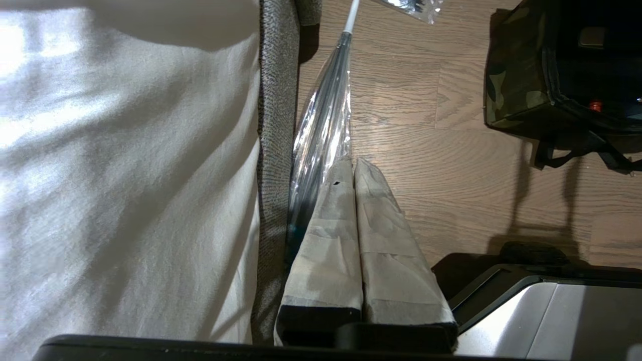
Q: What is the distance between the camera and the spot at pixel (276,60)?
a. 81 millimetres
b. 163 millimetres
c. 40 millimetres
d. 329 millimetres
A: d
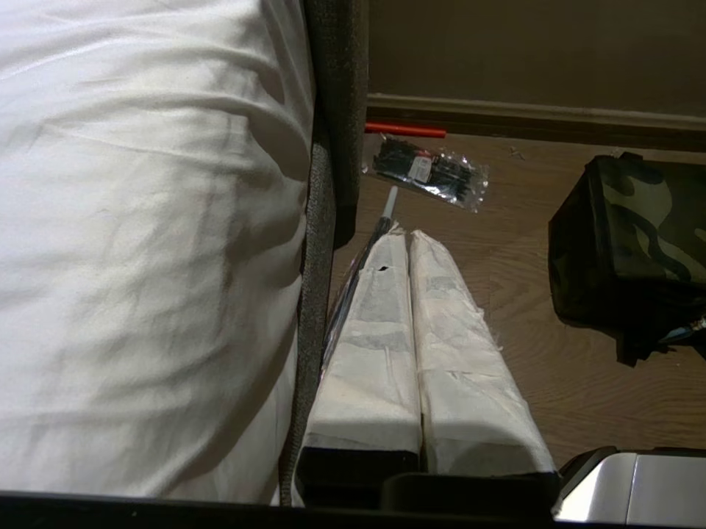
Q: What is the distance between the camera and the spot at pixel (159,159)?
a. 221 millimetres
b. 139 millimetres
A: a
